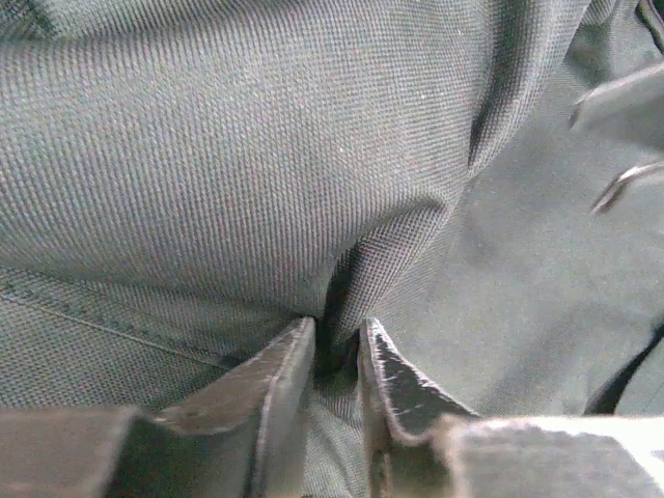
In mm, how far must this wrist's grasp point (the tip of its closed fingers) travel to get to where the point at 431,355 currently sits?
54

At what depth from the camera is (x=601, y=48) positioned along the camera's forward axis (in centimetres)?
21.1

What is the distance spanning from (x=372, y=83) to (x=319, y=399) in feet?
0.327

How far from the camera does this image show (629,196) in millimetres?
95

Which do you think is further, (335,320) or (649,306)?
(649,306)

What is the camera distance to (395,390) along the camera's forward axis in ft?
0.298

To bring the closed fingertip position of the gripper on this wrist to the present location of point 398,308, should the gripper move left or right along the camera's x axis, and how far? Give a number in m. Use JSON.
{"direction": "right", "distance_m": 0.023}

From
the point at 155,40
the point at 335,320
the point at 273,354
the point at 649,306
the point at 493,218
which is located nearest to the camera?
the point at 155,40

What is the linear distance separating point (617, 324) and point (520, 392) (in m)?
0.086

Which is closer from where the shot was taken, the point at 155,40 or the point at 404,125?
the point at 155,40

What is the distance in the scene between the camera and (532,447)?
32mm

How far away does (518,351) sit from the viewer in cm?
20.7

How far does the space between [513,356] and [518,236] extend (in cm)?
5.7

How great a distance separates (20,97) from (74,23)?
24mm

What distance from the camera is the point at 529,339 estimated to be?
210 mm

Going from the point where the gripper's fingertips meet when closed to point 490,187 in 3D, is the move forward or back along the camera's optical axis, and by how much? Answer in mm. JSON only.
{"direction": "forward", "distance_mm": 50}

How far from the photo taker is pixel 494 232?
7.91 inches

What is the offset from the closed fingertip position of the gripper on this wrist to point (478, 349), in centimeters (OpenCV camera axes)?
(6.4, 2.0, 4.7)

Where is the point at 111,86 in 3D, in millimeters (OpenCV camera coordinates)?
(-42, -31, 87)

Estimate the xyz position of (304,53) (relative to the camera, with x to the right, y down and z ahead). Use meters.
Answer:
(-0.006, -0.041, 0.095)

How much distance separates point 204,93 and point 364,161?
4.0 centimetres

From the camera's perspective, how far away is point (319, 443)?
147mm

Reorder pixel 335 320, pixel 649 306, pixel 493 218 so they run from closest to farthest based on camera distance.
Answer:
pixel 335 320 → pixel 493 218 → pixel 649 306

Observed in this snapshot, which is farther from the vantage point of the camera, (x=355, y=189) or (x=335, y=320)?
(x=335, y=320)

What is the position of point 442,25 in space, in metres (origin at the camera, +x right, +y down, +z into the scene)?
(0.029, -0.059, 0.116)

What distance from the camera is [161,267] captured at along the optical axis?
10.7cm

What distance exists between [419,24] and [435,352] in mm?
124
